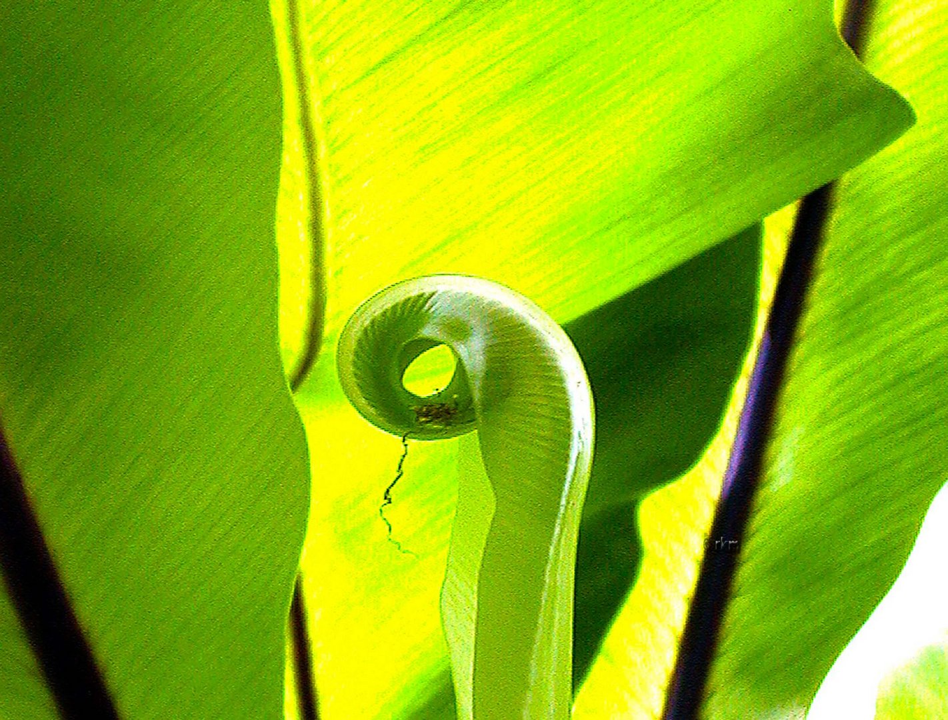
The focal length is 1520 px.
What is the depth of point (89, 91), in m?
0.315
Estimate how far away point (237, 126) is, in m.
0.320
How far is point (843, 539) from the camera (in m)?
0.395
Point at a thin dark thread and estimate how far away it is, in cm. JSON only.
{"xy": [389, 495], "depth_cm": 36.5}
